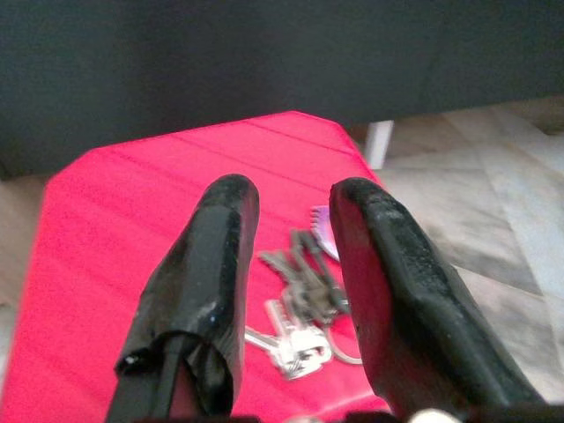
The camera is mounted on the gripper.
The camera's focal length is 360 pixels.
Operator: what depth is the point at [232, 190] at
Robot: 8.1 centimeters from the camera.
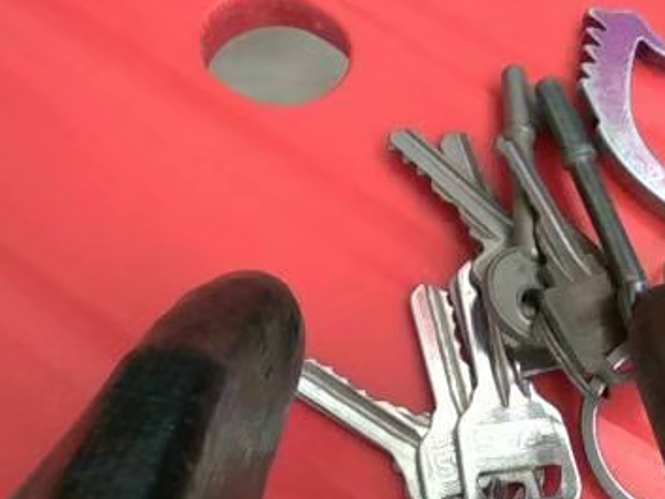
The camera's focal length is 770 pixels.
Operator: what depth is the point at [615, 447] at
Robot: 12.1 centimeters from the camera.
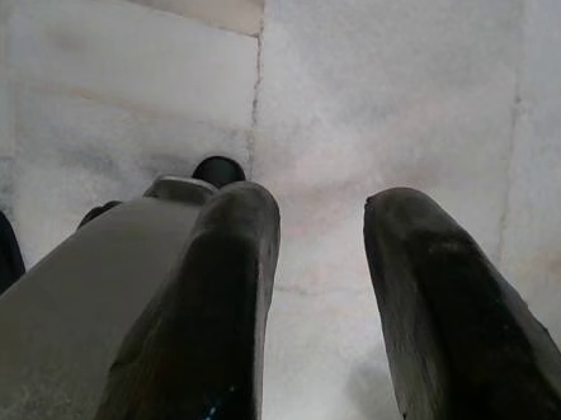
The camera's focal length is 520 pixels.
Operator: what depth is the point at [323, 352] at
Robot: 67.7 centimeters from the camera.
